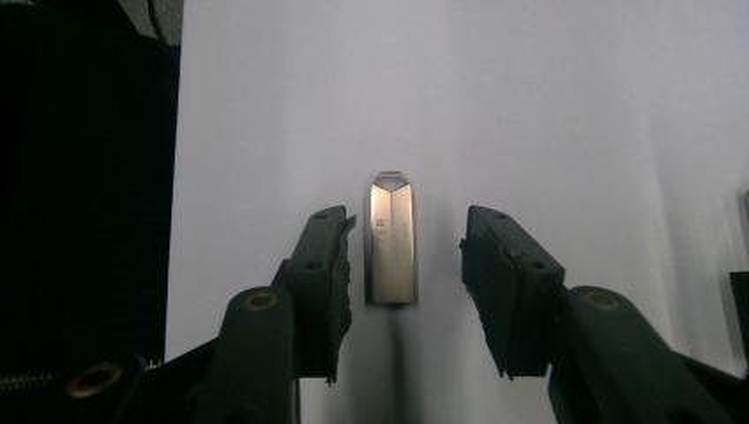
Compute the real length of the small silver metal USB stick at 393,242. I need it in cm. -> The span of the small silver metal USB stick at 393,242 along its longest direction is 3.9 centimeters.
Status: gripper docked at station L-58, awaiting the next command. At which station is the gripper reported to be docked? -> L-58
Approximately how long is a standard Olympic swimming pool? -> 50 metres.
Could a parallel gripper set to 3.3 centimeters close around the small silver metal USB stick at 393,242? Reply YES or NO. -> YES
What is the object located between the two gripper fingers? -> A USB flash drive.
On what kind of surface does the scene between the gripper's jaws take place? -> On a plain white surface.
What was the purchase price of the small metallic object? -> The photo cannot tell.
